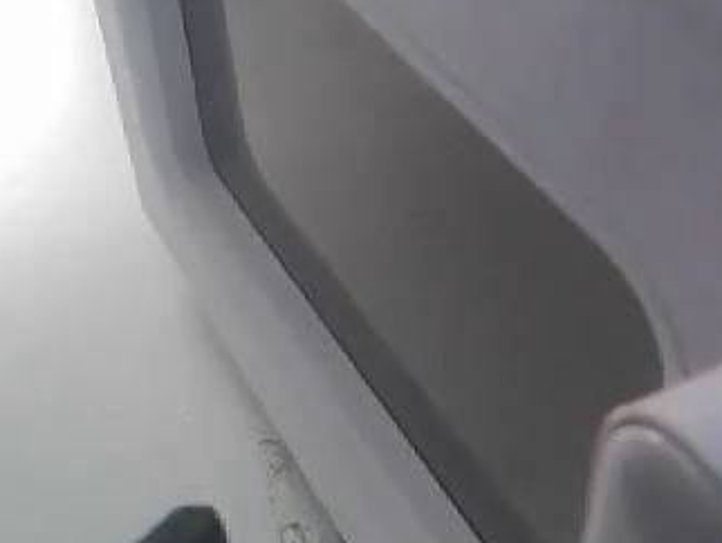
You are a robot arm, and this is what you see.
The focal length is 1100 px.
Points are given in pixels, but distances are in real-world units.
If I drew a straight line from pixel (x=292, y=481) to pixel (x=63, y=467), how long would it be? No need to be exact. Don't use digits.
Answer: Eight centimetres
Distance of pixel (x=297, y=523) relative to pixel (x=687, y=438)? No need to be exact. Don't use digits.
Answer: Thirty centimetres
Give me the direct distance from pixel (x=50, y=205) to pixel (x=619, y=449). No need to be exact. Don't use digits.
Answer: Forty-five centimetres
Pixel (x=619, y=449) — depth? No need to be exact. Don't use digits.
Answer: Nine centimetres
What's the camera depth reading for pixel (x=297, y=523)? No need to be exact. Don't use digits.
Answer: Thirty-six centimetres
